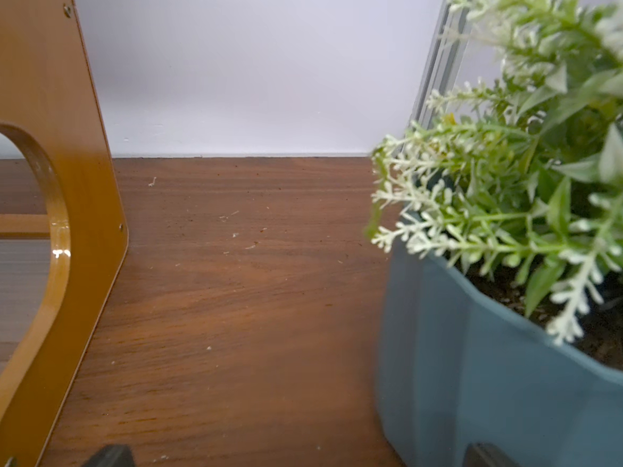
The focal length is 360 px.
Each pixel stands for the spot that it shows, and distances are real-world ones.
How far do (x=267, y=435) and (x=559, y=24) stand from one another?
19.5 centimetres

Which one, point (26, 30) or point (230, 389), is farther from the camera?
point (230, 389)

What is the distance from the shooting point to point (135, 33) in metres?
0.378

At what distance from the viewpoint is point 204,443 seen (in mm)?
177

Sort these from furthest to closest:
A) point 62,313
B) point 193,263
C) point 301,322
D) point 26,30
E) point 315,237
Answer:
1. point 315,237
2. point 193,263
3. point 301,322
4. point 62,313
5. point 26,30

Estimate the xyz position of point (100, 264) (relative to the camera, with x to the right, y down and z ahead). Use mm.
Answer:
(-143, 20, 229)

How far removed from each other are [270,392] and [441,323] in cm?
12.8

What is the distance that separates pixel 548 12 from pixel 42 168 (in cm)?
20.9

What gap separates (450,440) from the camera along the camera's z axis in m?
0.137

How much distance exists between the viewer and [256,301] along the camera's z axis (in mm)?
265

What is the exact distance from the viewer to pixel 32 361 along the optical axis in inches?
6.02

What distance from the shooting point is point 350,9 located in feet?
1.417

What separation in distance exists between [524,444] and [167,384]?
177mm

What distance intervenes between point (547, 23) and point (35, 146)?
201 mm

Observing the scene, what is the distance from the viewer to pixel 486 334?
0.353 ft

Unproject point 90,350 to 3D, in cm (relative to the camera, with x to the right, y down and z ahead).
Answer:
(-13.9, 6.9, 20.8)

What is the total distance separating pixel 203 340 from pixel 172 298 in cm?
4.4

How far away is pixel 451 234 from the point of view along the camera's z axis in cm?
11.0

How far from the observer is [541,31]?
0.107m

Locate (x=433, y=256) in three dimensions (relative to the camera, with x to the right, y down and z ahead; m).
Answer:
(0.036, 0.007, 0.111)

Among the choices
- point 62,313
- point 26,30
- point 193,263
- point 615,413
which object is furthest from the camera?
point 193,263

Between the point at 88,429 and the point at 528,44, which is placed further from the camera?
the point at 88,429

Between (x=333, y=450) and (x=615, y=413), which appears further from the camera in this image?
(x=333, y=450)
